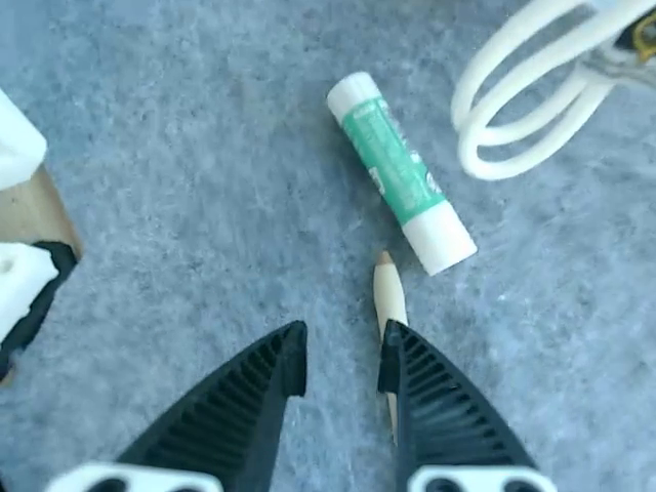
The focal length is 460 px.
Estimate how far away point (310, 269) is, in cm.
17.2
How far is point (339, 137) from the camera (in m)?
0.19
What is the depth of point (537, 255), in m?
0.18
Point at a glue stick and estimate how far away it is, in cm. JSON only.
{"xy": [399, 172], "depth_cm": 16.6}
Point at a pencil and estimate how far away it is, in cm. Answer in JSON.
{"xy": [388, 295], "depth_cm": 16.7}
